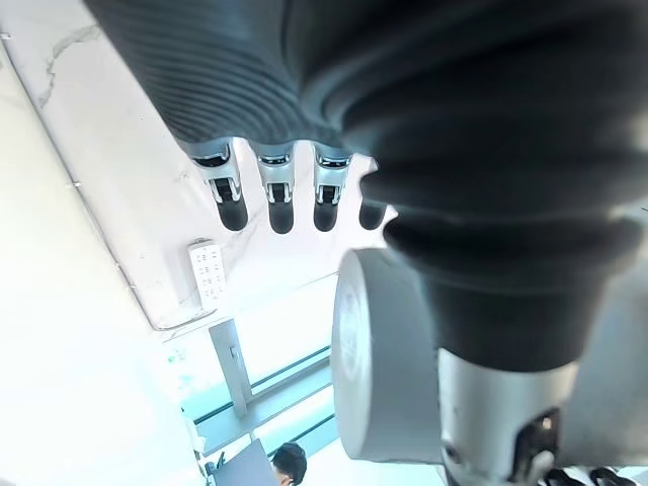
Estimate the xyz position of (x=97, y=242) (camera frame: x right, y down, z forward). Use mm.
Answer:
(-460, -19, 603)

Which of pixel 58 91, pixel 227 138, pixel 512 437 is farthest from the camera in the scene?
pixel 58 91

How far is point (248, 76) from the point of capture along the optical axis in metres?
0.073

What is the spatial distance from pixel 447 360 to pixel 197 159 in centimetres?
11.0

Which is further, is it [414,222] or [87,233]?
[87,233]

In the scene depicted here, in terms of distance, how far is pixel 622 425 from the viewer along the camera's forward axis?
0.453 ft

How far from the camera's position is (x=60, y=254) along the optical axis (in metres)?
0.494

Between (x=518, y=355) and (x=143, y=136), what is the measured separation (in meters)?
0.657

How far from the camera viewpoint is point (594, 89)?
48mm

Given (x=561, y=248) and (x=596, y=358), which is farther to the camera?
(x=596, y=358)

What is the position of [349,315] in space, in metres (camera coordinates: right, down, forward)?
(0.010, 0.035, 0.170)

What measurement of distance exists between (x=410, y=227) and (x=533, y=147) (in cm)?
2.6

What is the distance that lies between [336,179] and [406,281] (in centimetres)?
6.6

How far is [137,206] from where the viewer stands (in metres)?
0.620

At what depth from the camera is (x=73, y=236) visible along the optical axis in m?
0.536

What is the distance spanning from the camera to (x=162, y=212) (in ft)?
2.142

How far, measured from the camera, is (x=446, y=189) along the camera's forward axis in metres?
0.056

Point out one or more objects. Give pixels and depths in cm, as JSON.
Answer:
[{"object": "white socket strip", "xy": [208, 274], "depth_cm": 79.0}]
